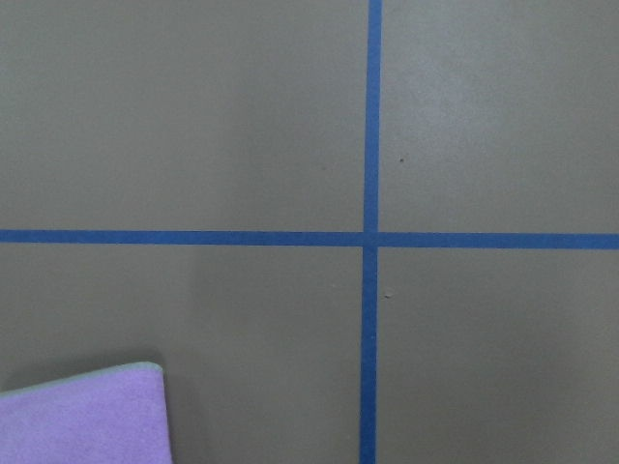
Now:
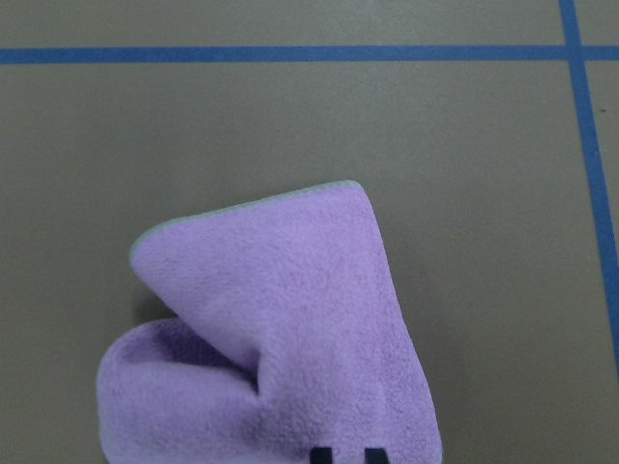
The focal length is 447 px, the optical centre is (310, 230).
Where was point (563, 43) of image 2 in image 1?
[361, 230]
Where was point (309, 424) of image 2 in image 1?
out of view
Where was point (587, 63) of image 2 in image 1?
[380, 249]
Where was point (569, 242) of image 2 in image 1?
[334, 421]
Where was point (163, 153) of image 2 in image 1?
[31, 316]
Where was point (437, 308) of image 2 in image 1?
out of view
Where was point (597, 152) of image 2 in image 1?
[374, 337]
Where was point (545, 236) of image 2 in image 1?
[314, 413]
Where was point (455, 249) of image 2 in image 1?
[235, 418]
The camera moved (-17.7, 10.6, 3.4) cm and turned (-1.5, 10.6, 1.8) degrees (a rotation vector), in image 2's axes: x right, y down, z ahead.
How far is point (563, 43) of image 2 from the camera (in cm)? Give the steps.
Same point in image 1: (361, 230)
Lens distortion: small
With the camera's turn undone = (361, 230) rotated by (1.5, -10.6, -1.8) degrees = (278, 218)
Parallax in x = 278 − 563 = -285 px
Pixels from centre = 278 − 310 = -32 px
Depth = (focal length × move right − pixels from centre × move ahead) ÷ parallax = (447 × (-17.7) − (-32) × 3.4) ÷ (-285) = (-7911.9 − (-108.8)) ÷ (-285) = -7803.1 ÷ (-285) = 27.4 cm
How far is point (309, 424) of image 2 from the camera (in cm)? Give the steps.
Same point in image 1: out of view, so can't triangulate
Estimated depth ≈ 15.8 cm
